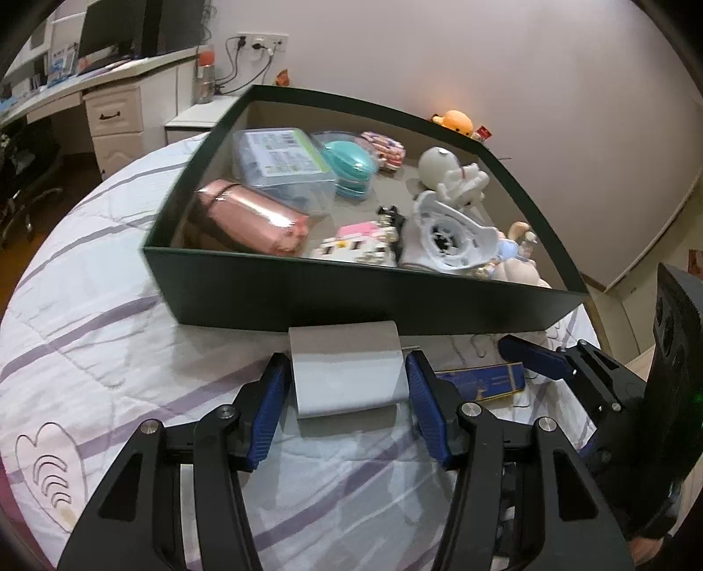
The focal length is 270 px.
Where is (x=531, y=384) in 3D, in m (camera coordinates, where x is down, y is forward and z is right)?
(0.068, 0.151, 0.133)

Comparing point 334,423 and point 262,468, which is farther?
point 334,423

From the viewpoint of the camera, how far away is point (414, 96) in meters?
1.003

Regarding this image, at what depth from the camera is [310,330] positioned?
0.117 metres

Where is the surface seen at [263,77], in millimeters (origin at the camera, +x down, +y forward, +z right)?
(-970, 920, -375)

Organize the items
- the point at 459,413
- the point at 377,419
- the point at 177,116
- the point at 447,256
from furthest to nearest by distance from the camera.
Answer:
the point at 177,116 → the point at 447,256 → the point at 377,419 → the point at 459,413

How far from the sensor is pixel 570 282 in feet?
0.550

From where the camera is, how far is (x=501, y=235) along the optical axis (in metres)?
0.201

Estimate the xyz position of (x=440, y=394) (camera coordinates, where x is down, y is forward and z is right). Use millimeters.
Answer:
(36, 85, 33)

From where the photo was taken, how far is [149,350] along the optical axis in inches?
4.06

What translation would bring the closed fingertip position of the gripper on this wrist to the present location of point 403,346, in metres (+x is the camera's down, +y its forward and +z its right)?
(-0.003, 0.015, 0.032)

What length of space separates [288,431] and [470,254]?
0.135 meters

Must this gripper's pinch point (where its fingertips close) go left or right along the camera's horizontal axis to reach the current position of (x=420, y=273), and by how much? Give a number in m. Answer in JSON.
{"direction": "right", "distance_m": 0.028}

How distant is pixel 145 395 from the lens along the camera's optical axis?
0.297 ft

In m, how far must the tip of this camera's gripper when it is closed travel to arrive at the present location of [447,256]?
0.081

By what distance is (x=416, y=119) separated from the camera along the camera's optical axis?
25.3 centimetres

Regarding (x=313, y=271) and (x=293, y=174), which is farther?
(x=293, y=174)

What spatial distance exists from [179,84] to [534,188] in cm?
196.2

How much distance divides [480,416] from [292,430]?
7.7 centimetres

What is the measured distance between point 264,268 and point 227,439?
5.7 cm

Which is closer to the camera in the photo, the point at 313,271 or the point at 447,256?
the point at 313,271

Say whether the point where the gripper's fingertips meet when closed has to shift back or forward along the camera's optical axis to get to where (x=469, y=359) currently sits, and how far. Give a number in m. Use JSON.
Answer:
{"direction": "forward", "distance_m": 0.021}

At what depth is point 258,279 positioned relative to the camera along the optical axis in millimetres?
92

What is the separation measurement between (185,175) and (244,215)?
3.8 cm

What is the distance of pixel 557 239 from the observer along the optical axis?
182 millimetres

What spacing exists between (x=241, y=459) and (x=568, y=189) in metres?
2.062

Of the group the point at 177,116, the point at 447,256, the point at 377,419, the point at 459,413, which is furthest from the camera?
the point at 177,116
